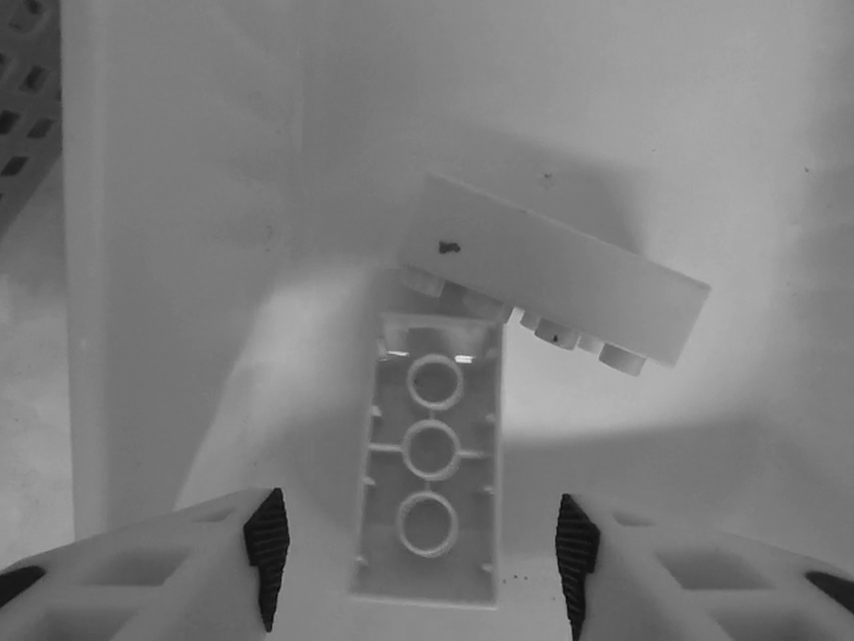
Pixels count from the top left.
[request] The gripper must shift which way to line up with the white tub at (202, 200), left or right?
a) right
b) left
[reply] b) left
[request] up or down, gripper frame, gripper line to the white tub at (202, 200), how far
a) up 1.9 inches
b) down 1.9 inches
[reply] a) up 1.9 inches
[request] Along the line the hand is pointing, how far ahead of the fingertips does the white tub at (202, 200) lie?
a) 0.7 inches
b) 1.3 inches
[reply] b) 1.3 inches
